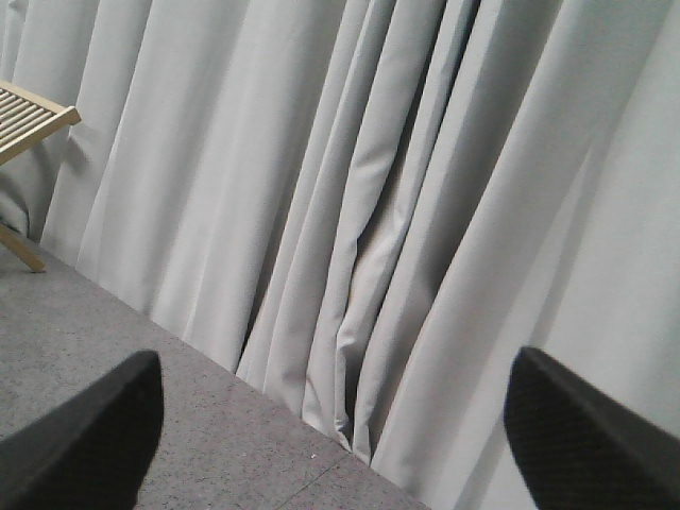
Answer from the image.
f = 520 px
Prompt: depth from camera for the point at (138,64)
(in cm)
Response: Looks like 79.6 cm.

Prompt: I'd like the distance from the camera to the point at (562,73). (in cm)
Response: I'd say 52.0 cm.

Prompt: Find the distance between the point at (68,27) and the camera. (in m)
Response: I'd say 0.883 m.

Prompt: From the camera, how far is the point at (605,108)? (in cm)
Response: It's roughly 53.3 cm from the lens.

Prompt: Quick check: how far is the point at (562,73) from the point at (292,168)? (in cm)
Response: Somewhere around 35.6 cm.

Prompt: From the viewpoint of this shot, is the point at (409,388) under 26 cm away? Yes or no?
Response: No.

